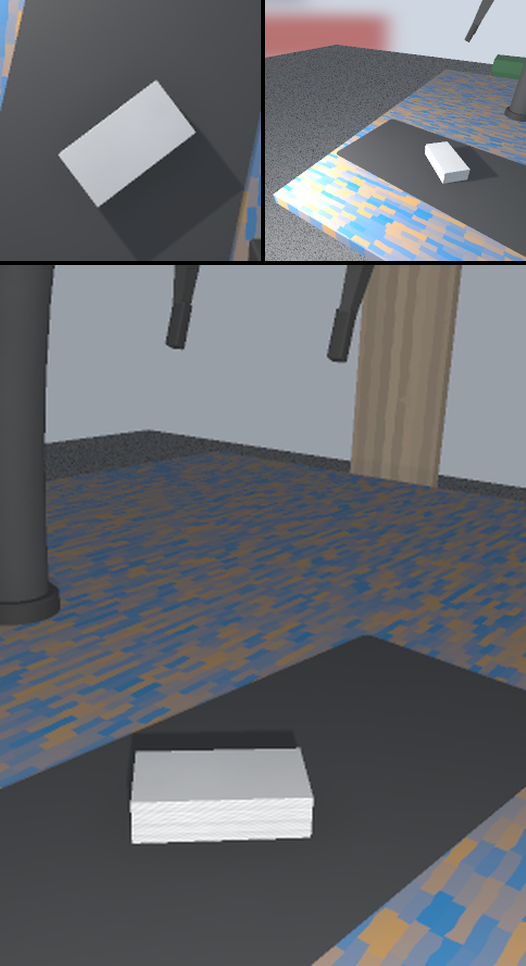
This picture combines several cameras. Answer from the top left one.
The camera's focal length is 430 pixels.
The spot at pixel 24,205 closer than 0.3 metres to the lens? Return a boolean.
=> false
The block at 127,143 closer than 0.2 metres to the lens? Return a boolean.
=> false
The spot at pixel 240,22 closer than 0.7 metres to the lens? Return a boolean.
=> true
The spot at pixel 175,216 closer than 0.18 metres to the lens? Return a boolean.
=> false
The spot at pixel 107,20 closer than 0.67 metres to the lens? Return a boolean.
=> true
